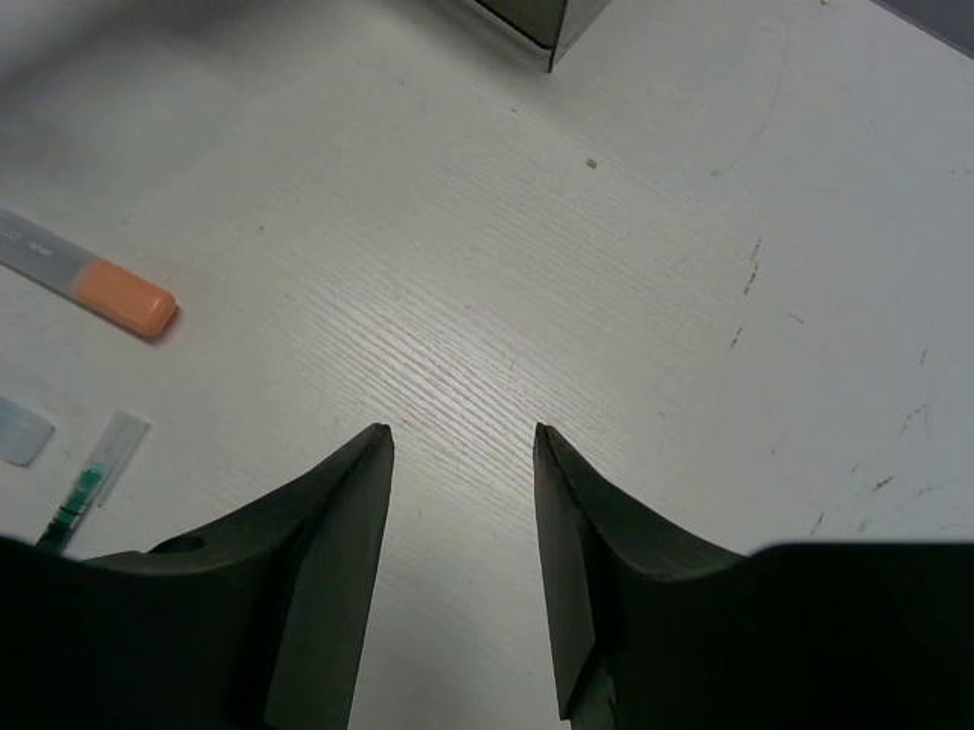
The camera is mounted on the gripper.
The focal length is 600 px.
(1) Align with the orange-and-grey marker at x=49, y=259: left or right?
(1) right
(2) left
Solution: 2
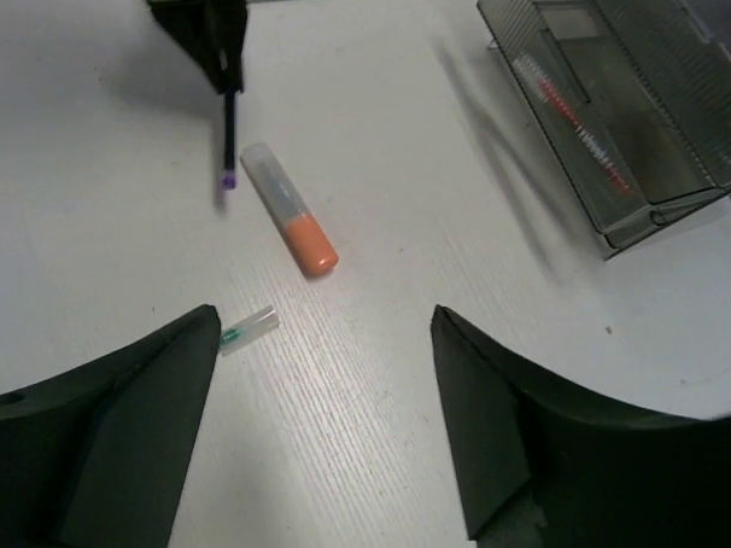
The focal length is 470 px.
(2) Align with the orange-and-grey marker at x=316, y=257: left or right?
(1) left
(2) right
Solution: 1
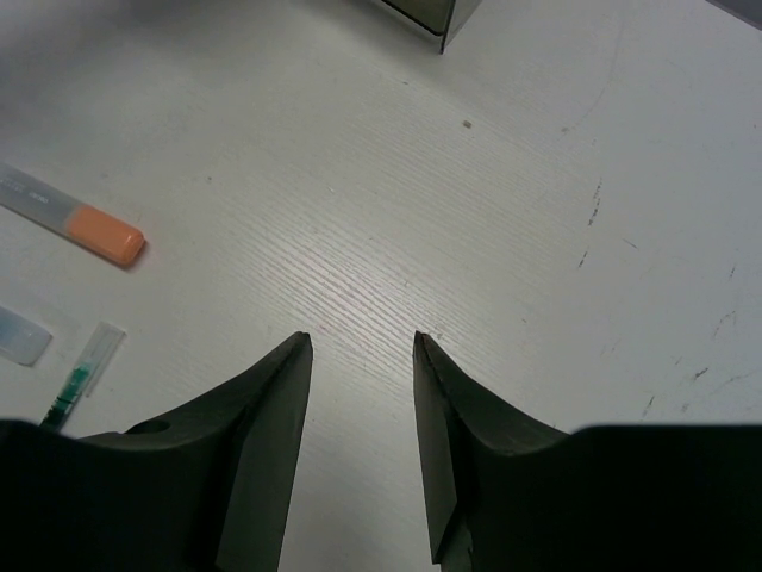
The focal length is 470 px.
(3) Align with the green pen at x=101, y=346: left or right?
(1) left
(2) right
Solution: 1
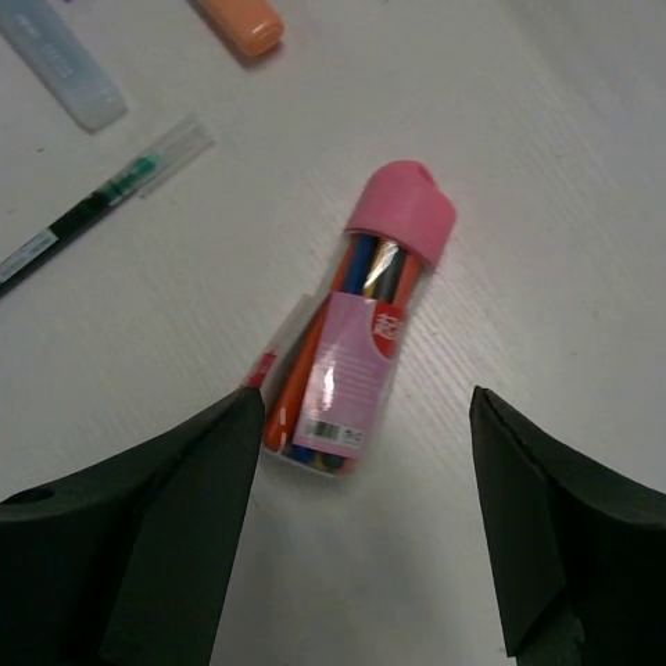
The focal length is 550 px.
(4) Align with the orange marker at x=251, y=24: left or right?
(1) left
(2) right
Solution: 1
